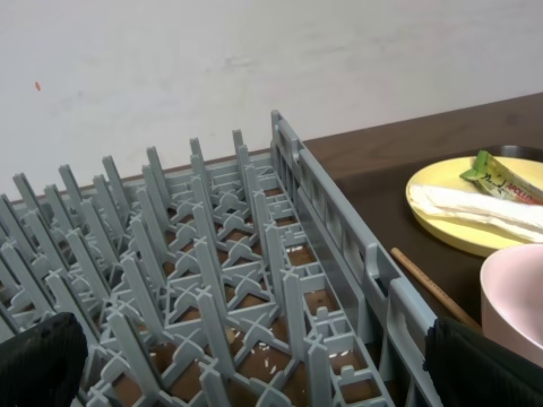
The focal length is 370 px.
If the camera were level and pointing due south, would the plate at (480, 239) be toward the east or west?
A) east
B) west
B
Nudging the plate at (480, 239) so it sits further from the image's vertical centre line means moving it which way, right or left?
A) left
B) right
B
